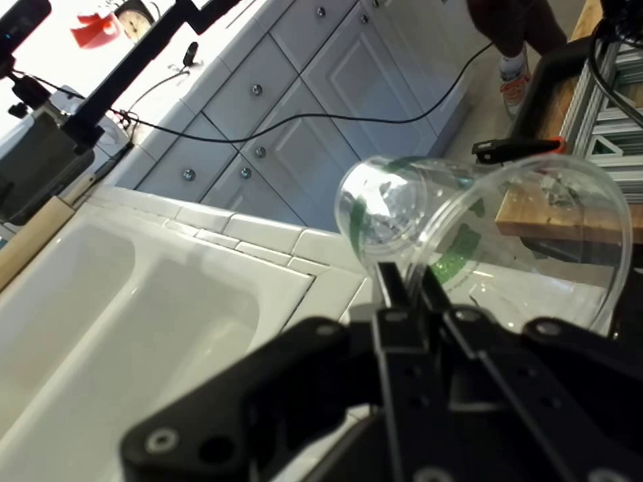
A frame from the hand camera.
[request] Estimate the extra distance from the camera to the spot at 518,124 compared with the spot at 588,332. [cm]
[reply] 58.4 cm
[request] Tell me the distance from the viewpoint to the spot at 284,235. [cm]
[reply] 57.1 cm
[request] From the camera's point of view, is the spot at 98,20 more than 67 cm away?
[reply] yes
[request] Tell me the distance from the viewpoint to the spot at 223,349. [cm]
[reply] 82.0 cm
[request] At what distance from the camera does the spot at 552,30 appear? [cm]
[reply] 188.1 cm
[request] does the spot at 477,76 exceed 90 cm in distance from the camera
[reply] yes
